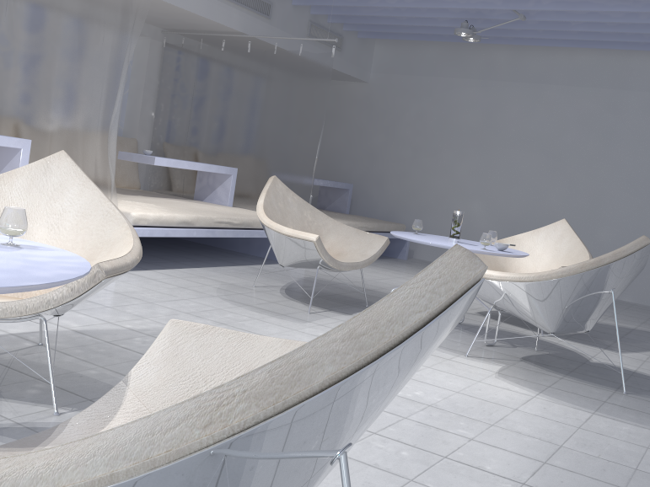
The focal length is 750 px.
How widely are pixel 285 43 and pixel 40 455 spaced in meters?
7.11

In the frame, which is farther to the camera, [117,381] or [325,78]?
[325,78]

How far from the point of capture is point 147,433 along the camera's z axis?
709 millimetres

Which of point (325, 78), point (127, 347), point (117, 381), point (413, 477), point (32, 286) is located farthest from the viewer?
point (325, 78)

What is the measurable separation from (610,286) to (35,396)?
2.60 m

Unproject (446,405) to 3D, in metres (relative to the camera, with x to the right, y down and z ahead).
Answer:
(0.47, 0.63, 2.93)

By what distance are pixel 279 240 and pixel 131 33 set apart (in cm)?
154

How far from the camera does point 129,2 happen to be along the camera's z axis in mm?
4577

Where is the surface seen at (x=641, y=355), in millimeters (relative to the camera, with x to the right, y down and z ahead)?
(1956, 695, 4626)

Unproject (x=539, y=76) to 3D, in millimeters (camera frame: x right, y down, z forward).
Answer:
(2334, -1816, 8011)

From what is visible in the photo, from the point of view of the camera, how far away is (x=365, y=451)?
231 centimetres

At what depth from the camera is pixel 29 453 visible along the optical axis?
0.71 m

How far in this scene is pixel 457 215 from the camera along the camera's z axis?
4439 mm

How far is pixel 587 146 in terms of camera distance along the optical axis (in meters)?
7.77

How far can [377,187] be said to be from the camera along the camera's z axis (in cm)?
902

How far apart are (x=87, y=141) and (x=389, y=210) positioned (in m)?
4.79

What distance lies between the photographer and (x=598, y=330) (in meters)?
5.38

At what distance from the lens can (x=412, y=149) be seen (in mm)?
8783

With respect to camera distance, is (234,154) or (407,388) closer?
(407,388)

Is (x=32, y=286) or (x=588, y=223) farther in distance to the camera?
(x=588, y=223)

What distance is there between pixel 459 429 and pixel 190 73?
5.38m

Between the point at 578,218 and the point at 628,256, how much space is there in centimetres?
453

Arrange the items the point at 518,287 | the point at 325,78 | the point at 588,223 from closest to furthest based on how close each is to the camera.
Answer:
1. the point at 518,287
2. the point at 325,78
3. the point at 588,223
